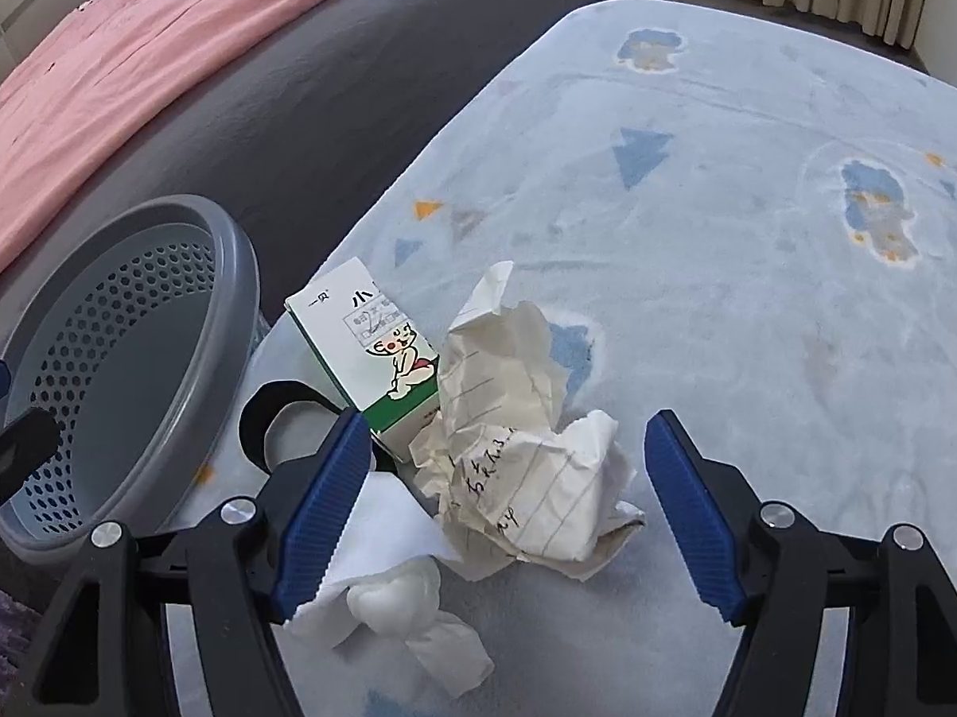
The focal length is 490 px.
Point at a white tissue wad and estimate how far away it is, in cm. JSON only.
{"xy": [398, 587], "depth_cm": 11.8}
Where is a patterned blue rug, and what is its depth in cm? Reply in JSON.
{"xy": [787, 237], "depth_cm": 21.3}
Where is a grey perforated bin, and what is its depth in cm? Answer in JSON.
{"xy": [223, 269], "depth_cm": 22.1}
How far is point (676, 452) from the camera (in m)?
0.096
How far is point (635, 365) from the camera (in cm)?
18.5
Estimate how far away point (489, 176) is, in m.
0.263
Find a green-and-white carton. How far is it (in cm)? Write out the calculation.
Pixel: (374, 348)
Endpoints: (334, 381), (410, 319)
Size in pixels = sqrt((410 - 334)^2 + (381 - 319)^2) = 98 px
True size ≈ 3.6 cm
Depth = focal length * true size / size in pixels = 490 * 3.6 / 98 = 18.0 cm
